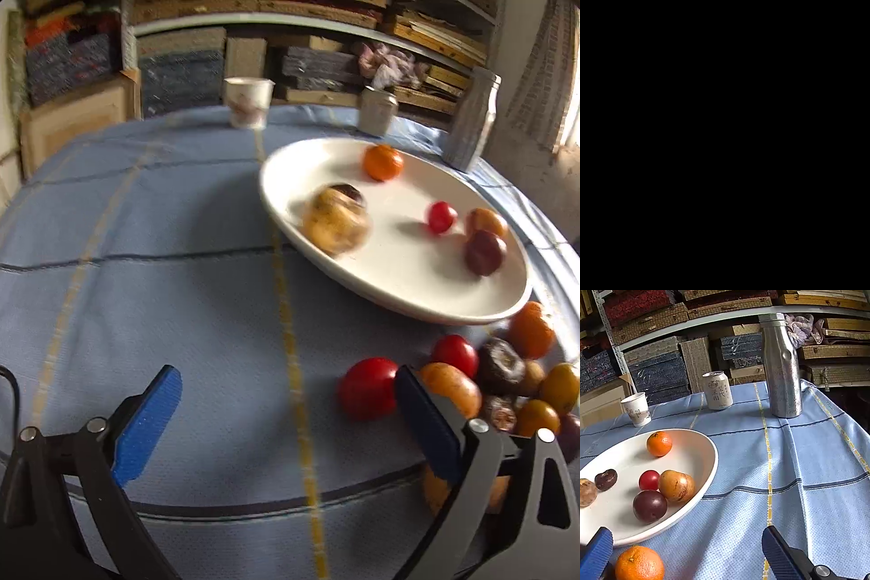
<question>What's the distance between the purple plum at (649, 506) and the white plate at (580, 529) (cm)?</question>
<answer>11.4 cm</answer>
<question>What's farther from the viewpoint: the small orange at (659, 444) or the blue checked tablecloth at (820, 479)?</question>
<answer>the small orange</answer>
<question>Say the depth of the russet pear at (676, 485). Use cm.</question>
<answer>21.5 cm</answer>
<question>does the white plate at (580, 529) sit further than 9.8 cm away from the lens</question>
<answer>yes</answer>
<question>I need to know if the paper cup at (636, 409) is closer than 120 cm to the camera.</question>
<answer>yes</answer>
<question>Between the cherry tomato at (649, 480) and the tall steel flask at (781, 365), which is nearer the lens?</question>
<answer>the cherry tomato</answer>
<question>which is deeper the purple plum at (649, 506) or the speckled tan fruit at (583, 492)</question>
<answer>the speckled tan fruit</answer>
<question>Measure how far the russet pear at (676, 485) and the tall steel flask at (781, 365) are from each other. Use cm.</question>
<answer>29.4 cm</answer>
